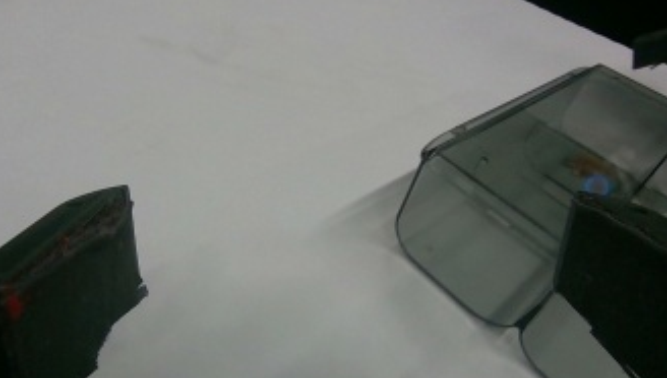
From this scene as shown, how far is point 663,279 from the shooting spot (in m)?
0.07

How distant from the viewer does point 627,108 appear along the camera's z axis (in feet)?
0.88

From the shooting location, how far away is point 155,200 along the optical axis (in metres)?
0.18

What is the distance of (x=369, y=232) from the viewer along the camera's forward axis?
194 millimetres

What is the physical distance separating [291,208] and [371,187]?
0.144 feet

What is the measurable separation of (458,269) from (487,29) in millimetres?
333

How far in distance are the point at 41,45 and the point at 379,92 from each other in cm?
20.4

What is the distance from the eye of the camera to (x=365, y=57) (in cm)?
32.3

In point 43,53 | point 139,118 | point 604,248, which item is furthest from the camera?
point 43,53

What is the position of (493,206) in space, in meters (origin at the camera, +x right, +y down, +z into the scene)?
(0.053, 0.006, 0.151)

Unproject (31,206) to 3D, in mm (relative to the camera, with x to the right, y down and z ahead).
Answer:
(-116, 7, 162)

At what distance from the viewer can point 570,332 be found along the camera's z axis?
148 millimetres

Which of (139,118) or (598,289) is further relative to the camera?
(139,118)

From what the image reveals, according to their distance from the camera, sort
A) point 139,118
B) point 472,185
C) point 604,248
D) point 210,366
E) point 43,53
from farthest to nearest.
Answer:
point 43,53 > point 139,118 > point 472,185 > point 210,366 > point 604,248

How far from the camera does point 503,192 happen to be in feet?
0.78

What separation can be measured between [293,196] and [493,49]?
0.912 ft

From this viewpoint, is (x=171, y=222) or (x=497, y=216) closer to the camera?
(x=497, y=216)

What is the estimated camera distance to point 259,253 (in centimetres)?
17.2

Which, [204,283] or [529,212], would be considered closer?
[204,283]

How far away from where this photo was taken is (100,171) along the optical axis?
0.18 metres

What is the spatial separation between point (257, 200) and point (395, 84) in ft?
0.50

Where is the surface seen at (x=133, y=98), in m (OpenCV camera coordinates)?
(-0.106, -0.048, 0.226)

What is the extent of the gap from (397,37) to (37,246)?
13.55 inches
